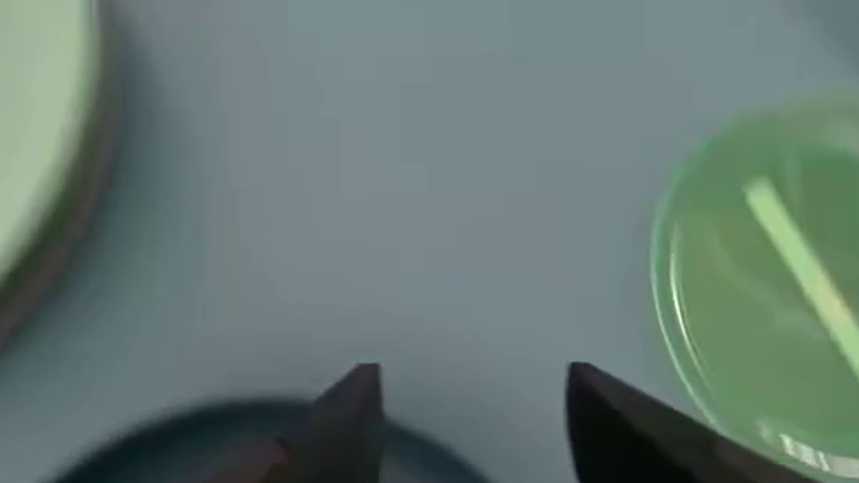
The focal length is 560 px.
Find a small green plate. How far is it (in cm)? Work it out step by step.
Pixel: (808, 246)
Endpoints: (809, 104), (809, 466)
Size in pixels = 466 - 104 = 362 px
Real size ≈ 15.0 cm
Depth = focal length · real size / size in pixels = 560 · 15.0 / 362 = 23.2 cm
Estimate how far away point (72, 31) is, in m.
0.194
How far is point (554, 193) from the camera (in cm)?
21.9
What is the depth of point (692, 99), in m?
0.230
